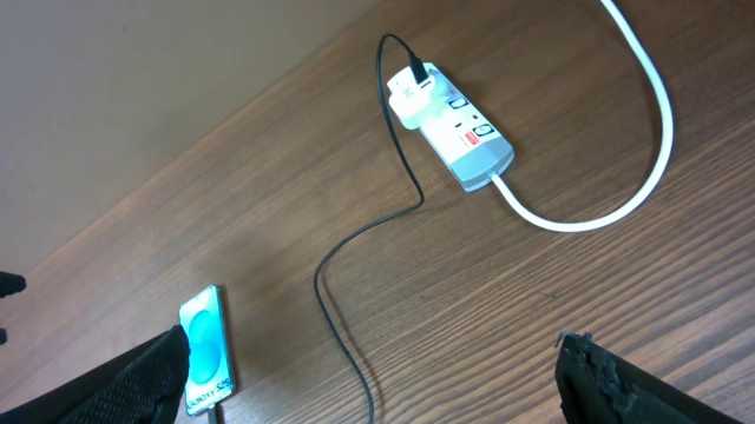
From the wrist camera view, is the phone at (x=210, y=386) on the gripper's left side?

yes

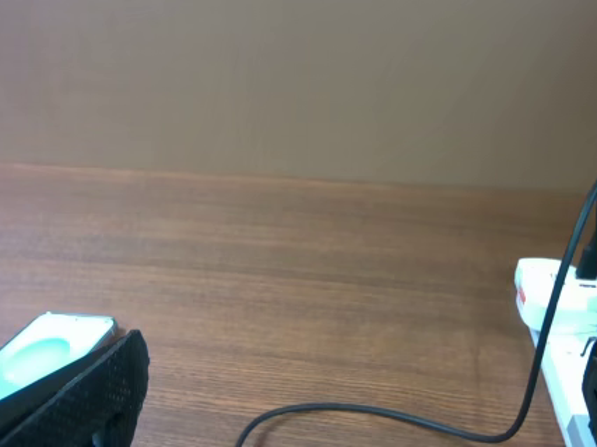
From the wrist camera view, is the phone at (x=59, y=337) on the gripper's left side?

yes

